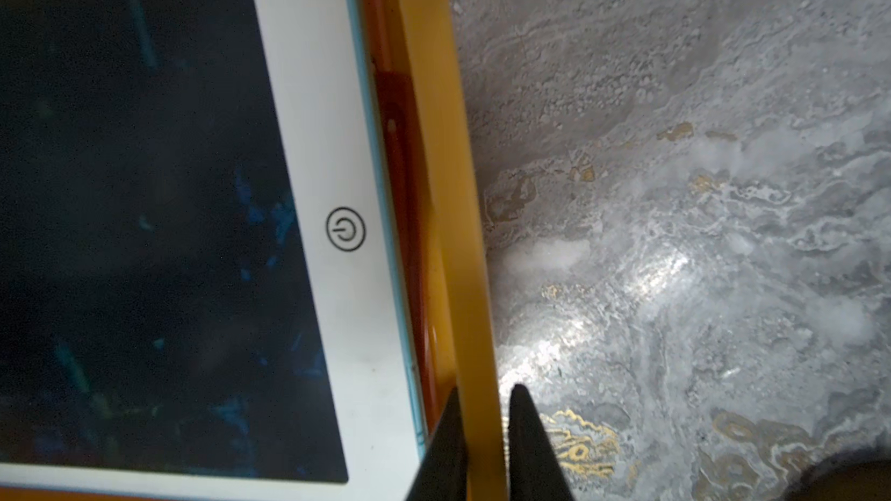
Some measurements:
Q1. Please say whether the tablet at <205, 360> lies to the right of the robot's hand. (Y/N)
A1. N

